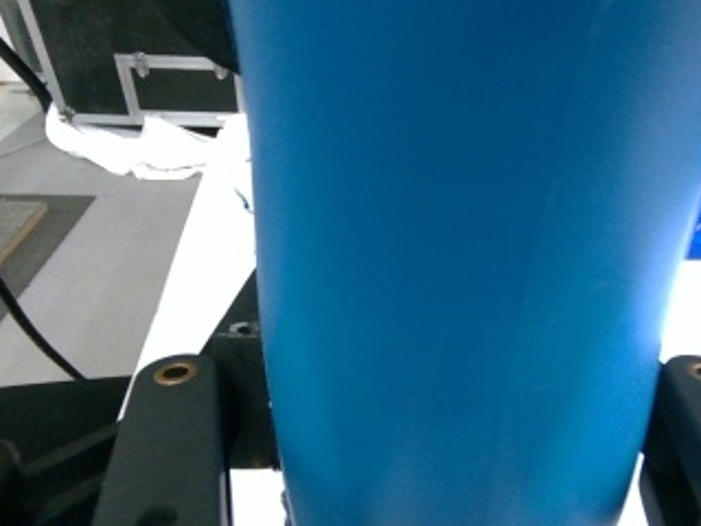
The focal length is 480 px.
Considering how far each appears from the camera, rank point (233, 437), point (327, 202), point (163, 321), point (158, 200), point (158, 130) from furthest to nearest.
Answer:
point (158, 130)
point (158, 200)
point (163, 321)
point (233, 437)
point (327, 202)

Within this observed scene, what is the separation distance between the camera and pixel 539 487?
5.8 cm

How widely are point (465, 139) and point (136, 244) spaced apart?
1544 millimetres

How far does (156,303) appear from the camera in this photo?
125.4 centimetres

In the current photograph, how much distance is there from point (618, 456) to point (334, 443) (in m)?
0.038

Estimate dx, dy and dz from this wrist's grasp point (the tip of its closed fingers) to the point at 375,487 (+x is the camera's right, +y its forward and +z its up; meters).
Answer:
(-0.010, -0.051, -0.023)

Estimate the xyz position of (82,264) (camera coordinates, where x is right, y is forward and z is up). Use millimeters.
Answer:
(-756, 1366, -3)

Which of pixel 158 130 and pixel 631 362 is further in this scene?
pixel 158 130

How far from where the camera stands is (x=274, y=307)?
6.1cm

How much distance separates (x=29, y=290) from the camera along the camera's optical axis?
1.275 m

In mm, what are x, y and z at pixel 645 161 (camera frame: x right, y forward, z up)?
(27, 43, 9)

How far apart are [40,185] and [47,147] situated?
0.310 metres

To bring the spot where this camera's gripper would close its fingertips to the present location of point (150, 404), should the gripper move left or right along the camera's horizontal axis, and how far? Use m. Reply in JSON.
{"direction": "left", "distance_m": 0.041}

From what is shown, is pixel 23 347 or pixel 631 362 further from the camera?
pixel 23 347

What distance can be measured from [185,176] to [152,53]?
42.6 cm

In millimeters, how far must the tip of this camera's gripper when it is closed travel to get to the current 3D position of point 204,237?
229

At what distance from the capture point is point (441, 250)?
0.152 ft

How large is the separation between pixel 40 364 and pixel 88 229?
0.544 meters

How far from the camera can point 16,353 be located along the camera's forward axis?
1103 millimetres

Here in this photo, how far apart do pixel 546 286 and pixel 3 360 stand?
52.27 inches

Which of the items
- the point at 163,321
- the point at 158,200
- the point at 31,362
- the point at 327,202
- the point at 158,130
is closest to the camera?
the point at 327,202

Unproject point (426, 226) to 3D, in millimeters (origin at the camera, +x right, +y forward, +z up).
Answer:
(7, 46, 3)

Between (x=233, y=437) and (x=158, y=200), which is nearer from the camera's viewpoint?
(x=233, y=437)

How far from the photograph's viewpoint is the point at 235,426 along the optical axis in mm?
80

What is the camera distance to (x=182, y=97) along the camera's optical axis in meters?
1.751

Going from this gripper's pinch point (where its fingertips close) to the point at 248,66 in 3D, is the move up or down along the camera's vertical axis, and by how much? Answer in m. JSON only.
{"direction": "up", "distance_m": 0.027}

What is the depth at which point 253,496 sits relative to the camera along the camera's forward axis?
184 millimetres
